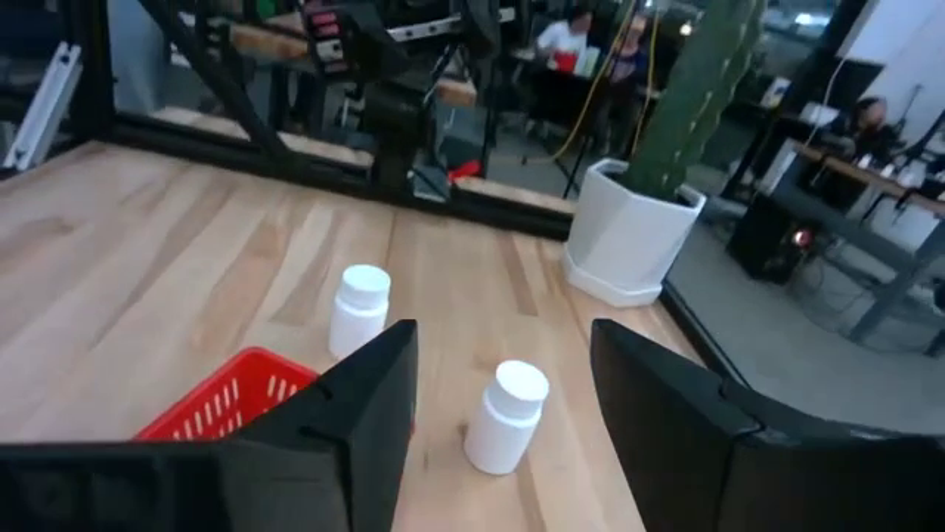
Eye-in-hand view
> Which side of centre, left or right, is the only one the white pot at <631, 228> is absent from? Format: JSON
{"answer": "left"}
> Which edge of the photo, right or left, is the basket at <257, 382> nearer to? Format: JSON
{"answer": "left"}
